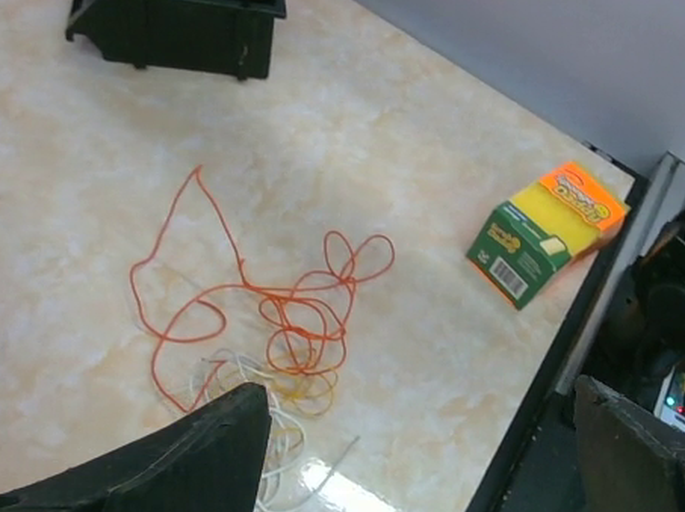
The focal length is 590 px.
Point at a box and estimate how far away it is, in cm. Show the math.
Position in the image: (563, 216)
Opposite edges: (486, 275), (602, 186)
Apparent size = sqrt((602 - 486)**2 + (275 - 186)**2) = 146 px
True size ~ 13.2 cm
Depth = focal length * true size / apparent size = 590 * 13.2 / 146 = 53.3 cm
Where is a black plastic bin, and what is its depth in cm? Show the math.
Position in the image: (186, 12)
Opposite edges: (70, 18), (283, 18)
Apparent size = 283 - 70 = 213 px
True size ~ 17.6 cm
Depth = focal length * true size / apparent size = 590 * 17.6 / 213 = 48.8 cm
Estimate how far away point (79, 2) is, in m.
0.510
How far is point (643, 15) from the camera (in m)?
0.613
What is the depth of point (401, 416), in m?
0.433
